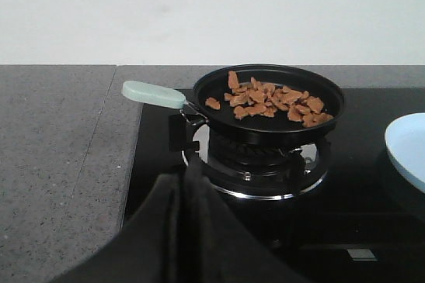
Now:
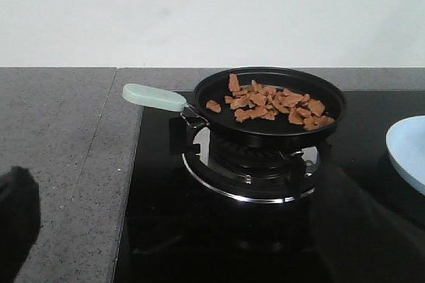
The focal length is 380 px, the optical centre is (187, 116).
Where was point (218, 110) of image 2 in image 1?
[218, 107]
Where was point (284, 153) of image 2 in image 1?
[283, 150]
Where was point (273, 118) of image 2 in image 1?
[272, 115]
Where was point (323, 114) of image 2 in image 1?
[322, 111]
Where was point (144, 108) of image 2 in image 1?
[143, 106]
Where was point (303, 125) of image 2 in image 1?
[302, 123]
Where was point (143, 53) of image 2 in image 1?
[142, 51]
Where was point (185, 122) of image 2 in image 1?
[184, 120]
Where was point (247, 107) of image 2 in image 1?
[246, 104]
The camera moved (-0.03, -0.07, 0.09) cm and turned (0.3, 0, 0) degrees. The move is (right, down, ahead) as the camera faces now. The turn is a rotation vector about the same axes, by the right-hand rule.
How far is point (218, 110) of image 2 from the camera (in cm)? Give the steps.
Same point in image 1: (218, 107)
Lens distortion: small
Without the rotation = (218, 107) rotated by (-0.3, 0, 0) degrees = (218, 109)
Shift in y = 109 - 110 = -1 px, too small to triangulate
Depth ≈ 43.8 cm
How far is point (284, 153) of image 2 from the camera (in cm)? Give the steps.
Same point in image 1: (283, 150)
Lens distortion: small
Without the rotation = (283, 150) rotated by (-0.3, 0, 0) degrees = (283, 152)
Shift in x = 283 - 284 = -1 px, too small to triangulate
Depth ≈ 37.9 cm
